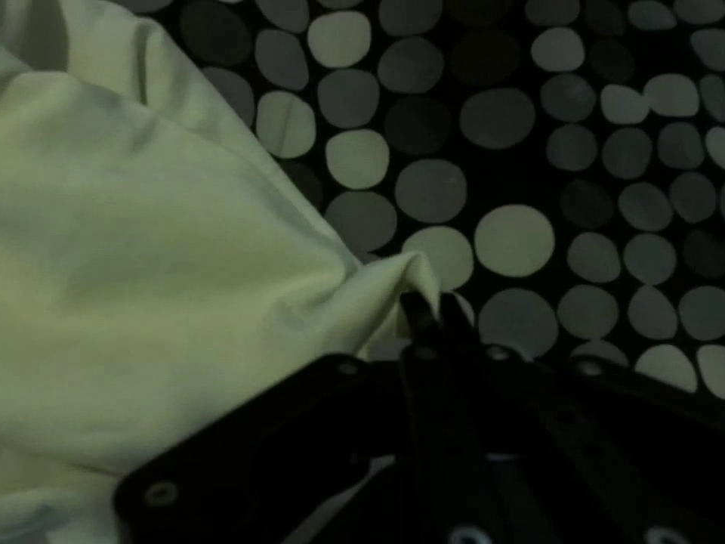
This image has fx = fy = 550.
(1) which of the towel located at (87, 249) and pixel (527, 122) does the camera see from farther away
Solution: pixel (527, 122)
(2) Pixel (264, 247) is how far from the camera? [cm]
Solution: 16.0
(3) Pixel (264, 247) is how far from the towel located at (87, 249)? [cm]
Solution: 4.9
